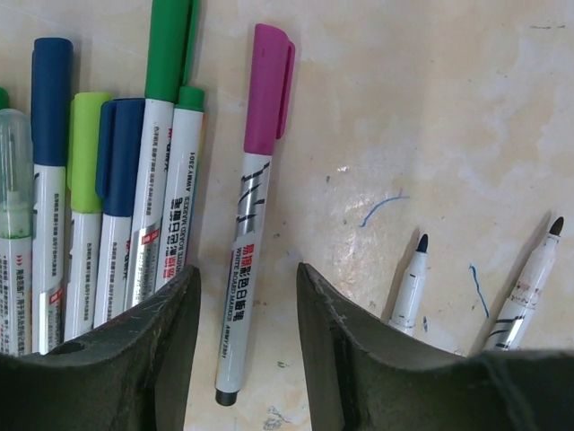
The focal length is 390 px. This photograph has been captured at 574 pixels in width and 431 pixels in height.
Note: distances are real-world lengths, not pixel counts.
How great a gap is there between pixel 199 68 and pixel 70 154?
5.4 centimetres

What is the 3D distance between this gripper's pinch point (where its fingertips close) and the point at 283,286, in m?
0.015

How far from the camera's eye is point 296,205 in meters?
0.147

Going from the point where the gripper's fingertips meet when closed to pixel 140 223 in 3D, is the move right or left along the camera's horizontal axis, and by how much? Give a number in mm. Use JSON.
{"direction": "left", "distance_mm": 37}

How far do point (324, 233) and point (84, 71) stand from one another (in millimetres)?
104

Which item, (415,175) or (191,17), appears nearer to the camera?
(191,17)

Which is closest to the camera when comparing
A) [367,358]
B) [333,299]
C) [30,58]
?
[367,358]

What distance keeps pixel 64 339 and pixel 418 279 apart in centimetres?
14.0

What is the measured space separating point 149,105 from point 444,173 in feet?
0.358

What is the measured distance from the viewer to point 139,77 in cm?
13.3

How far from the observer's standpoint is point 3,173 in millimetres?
123

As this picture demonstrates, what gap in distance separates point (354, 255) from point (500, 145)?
67mm

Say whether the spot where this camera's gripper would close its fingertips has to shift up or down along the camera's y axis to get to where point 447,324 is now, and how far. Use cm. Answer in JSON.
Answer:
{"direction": "down", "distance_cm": 2.3}

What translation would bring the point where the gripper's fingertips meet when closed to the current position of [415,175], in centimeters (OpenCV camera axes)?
(6.2, -3.6, 0.0)

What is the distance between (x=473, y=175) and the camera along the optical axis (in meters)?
0.150

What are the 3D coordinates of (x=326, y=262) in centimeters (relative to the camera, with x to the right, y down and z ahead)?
(1.5, 1.8, 15.2)

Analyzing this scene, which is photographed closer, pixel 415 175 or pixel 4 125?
pixel 4 125

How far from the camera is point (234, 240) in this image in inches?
5.66

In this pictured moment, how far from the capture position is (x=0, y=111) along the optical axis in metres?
0.120

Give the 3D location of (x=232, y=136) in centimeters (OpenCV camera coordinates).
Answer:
(-2.0, -2.8, 14.0)

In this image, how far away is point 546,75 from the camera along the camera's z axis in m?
0.145

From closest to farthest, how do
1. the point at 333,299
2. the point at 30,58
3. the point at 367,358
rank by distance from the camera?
the point at 367,358, the point at 333,299, the point at 30,58

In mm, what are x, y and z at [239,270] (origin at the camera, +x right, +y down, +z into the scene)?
(-18, 20, 143)

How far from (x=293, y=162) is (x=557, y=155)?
0.099 meters

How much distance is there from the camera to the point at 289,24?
13.4 cm

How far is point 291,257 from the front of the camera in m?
0.151

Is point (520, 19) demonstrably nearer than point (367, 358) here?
No
